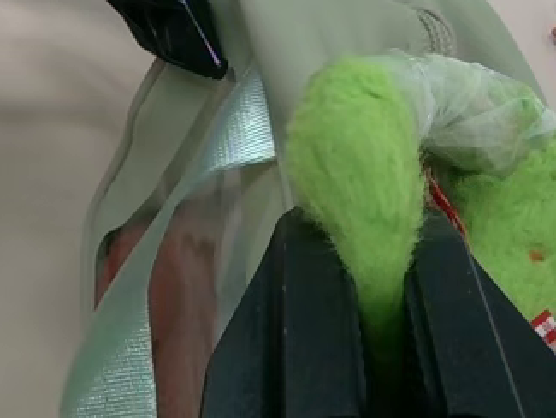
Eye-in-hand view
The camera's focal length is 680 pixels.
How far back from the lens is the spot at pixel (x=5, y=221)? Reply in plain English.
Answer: Depth: 10.3 inches.
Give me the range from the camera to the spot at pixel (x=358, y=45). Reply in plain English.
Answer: It's about 5.5 inches away.
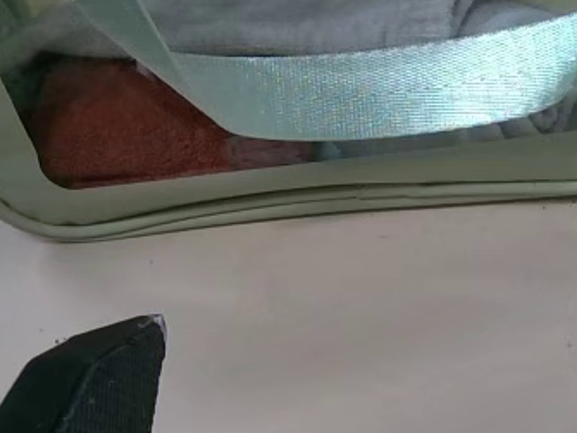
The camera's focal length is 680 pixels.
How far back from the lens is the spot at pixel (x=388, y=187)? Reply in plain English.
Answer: Depth: 8.6 inches.
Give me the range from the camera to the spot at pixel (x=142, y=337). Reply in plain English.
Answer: It's about 3.5 inches away.
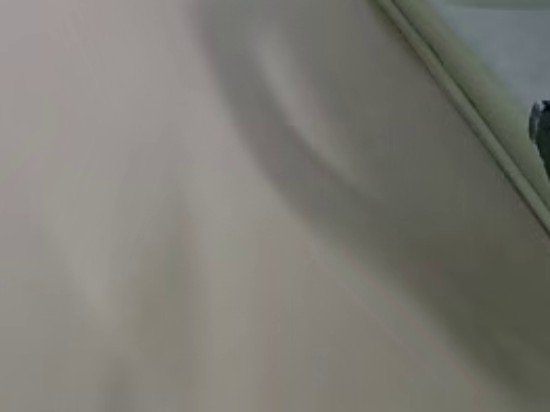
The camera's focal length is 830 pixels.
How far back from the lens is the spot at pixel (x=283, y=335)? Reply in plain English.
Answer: Depth: 8.0 inches.
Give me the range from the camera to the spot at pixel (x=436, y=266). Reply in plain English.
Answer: It's about 8.9 inches away.
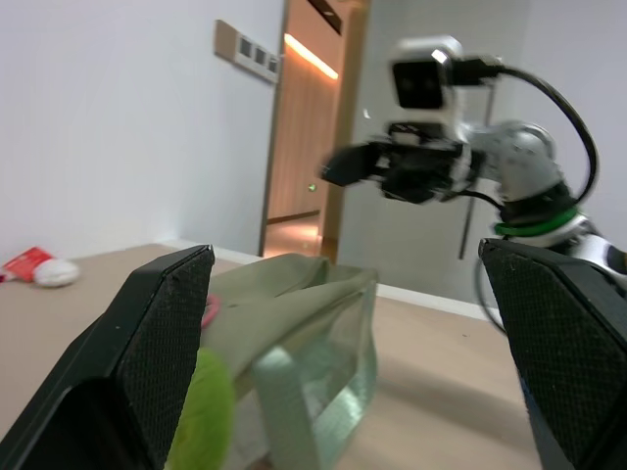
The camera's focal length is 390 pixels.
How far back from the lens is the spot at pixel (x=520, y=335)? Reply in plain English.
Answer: Depth: 3.2 inches.
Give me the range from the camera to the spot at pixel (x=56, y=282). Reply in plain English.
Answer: It's about 22.6 inches away.
